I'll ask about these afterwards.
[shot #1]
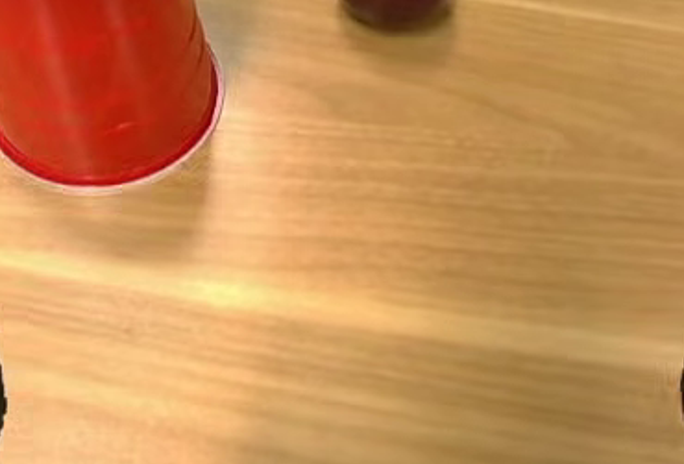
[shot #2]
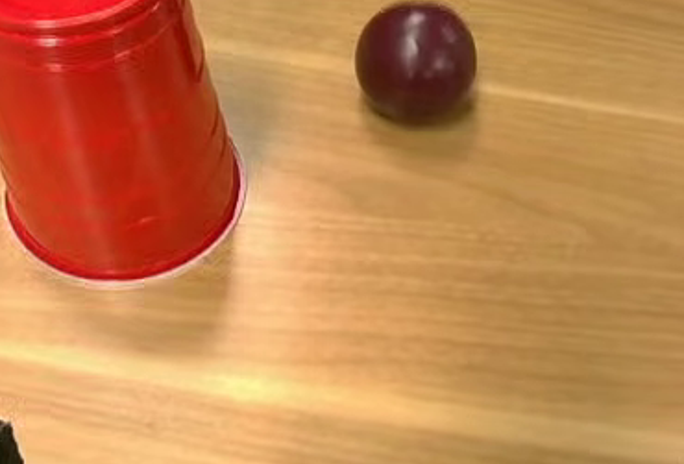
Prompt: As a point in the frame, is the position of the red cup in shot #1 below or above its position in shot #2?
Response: above

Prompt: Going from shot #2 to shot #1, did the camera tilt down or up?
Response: down

